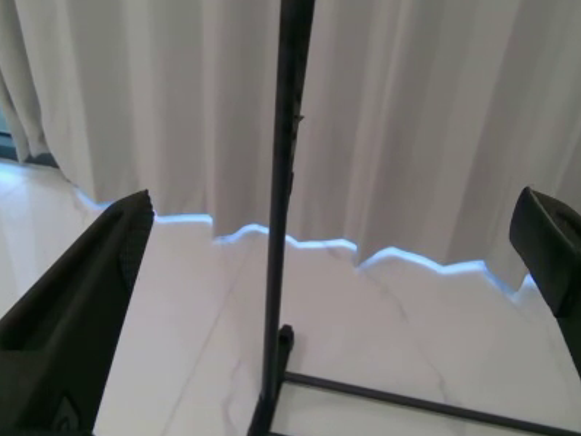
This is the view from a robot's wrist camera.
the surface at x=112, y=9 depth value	1.187 m
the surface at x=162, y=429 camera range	0.869 m
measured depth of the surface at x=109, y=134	1.360 m
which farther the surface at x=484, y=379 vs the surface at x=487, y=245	the surface at x=487, y=245
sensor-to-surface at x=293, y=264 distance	1.307 m
